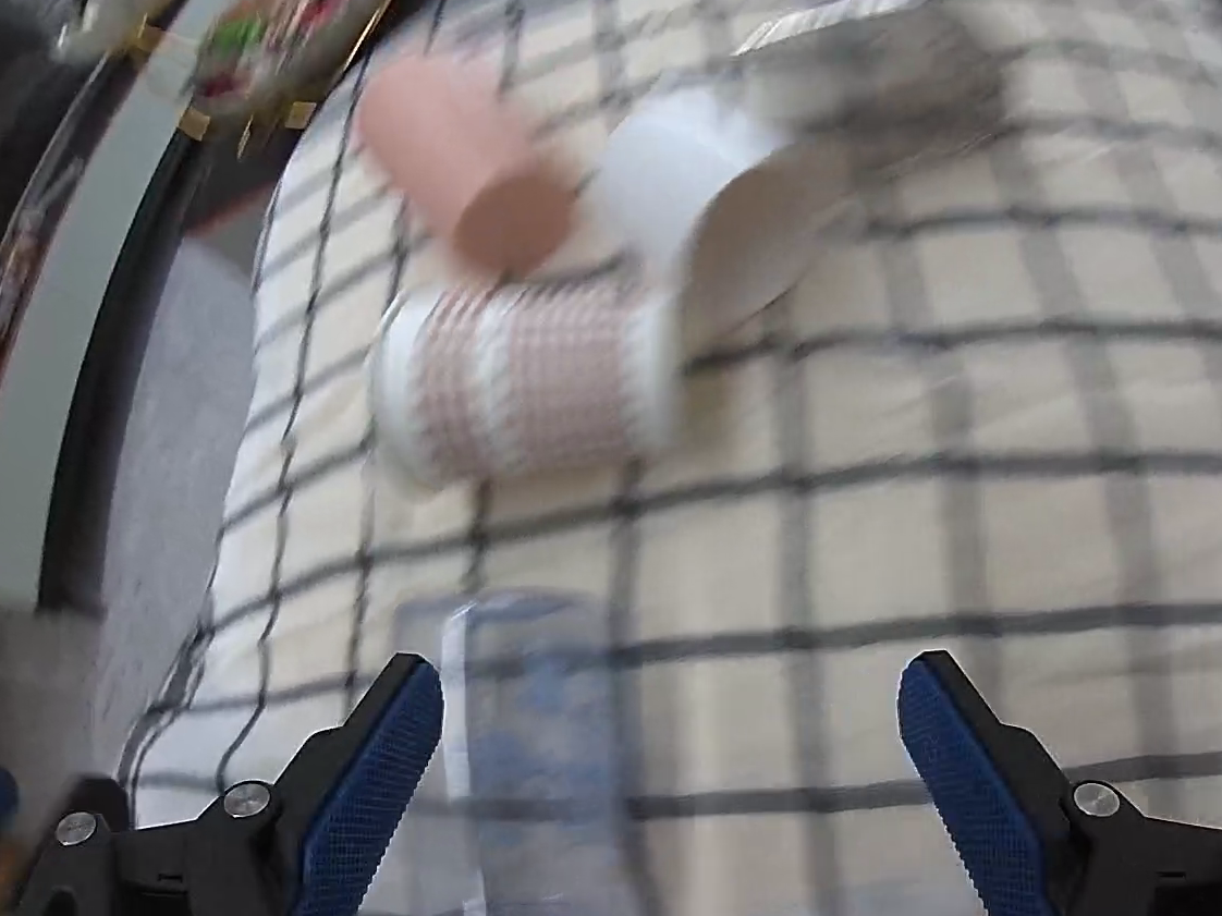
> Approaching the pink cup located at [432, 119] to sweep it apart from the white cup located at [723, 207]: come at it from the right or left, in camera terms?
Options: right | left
right
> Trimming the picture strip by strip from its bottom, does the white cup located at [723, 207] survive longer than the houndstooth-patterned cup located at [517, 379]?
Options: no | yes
yes
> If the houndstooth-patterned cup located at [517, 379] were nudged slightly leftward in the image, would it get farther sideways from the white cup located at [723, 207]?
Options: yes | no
yes
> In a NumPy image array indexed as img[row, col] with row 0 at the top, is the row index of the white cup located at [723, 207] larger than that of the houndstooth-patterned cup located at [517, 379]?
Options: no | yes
no
